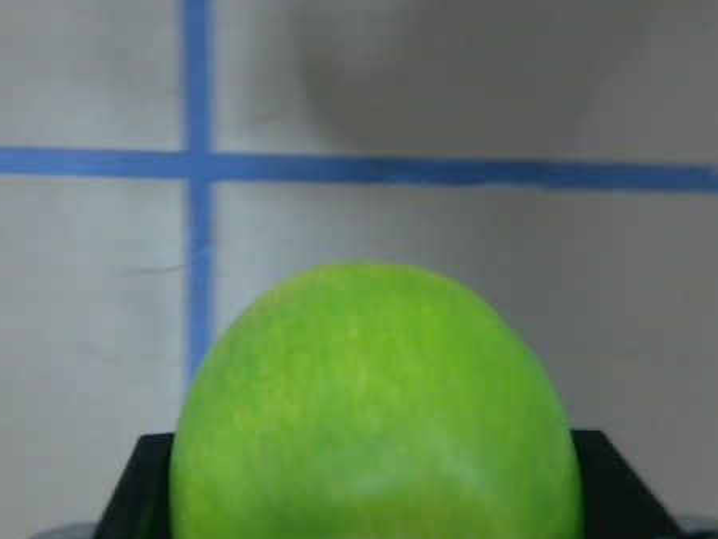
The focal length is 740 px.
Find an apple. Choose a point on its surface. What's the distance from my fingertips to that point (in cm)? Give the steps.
Where the fingertips would meet: pixel (368, 456), depth ≈ 16.0 cm
Apple: pixel (372, 426), depth ≈ 13.8 cm
Forward = object depth − fingertip depth = 13.8 − 16.0 = -2.2 cm
Right of the fingertips ≈ -0.1 cm
Down from the fingertips ≈ -1.4 cm
Distance = √(forward² + right² + down²) = √((-2.2)² + (-0.1)² + (-1.4)²) = 2.6 cm
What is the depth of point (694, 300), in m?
0.27
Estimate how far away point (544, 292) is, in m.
0.27
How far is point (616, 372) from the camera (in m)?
0.28
